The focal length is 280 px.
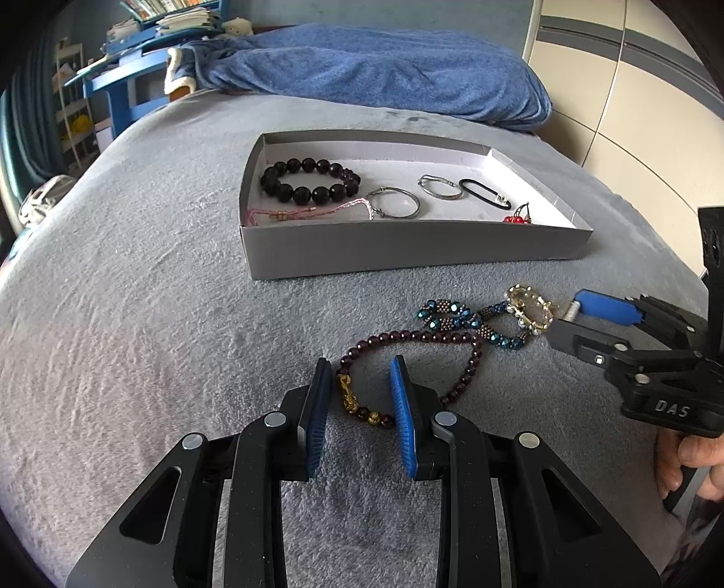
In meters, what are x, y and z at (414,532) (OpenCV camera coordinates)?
(0.019, 0.085, 0.074)

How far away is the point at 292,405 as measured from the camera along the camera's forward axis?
0.082 m

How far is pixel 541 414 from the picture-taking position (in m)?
0.109

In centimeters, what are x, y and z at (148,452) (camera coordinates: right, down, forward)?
(-8.8, 6.4, 7.6)

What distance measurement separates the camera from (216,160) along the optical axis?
265 millimetres

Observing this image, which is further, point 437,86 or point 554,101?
point 554,101

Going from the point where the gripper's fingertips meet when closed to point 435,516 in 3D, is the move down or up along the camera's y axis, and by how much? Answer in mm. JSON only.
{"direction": "down", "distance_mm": 47}

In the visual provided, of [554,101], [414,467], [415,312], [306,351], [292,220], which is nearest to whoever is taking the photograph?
[414,467]

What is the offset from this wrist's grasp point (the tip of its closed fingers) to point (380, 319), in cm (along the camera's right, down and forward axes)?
(1.0, -2.4, 1.0)

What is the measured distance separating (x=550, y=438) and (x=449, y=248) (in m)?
0.122

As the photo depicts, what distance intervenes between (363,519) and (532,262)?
0.696ft

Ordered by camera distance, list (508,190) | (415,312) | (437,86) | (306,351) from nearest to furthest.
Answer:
(306,351) < (415,312) < (508,190) < (437,86)

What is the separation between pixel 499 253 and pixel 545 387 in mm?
98

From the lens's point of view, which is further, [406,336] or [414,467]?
[406,336]

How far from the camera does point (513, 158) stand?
1.492 feet

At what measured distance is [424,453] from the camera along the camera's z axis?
0.064 meters

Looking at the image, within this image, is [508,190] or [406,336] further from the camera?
[508,190]

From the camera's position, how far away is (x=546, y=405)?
4.44 inches

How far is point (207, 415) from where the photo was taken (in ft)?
0.310

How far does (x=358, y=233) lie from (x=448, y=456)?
0.107m

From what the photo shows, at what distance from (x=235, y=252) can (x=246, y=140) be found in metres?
0.260

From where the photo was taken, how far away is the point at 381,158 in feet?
0.941

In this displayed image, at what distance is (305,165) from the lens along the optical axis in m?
0.241

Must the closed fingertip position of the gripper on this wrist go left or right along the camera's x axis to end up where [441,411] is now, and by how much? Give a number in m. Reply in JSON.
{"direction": "right", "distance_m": 0.025}

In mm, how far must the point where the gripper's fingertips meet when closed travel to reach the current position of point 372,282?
52

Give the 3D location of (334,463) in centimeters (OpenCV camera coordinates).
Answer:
(-1.1, 6.2, 9.1)

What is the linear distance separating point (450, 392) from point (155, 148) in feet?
1.575
